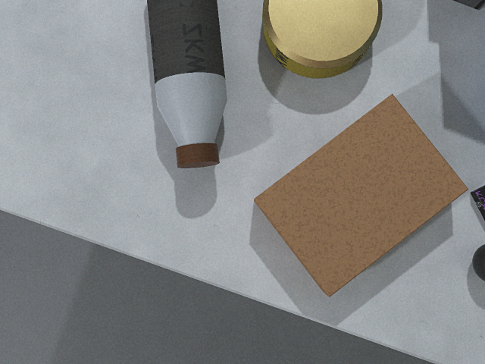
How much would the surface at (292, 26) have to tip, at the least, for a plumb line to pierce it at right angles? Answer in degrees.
0
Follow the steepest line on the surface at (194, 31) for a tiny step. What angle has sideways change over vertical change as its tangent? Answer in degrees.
71
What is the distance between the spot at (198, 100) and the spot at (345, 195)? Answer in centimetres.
11.8
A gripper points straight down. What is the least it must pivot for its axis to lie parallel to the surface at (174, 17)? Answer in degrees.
81
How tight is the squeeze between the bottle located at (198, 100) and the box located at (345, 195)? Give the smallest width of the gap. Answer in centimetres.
3.5
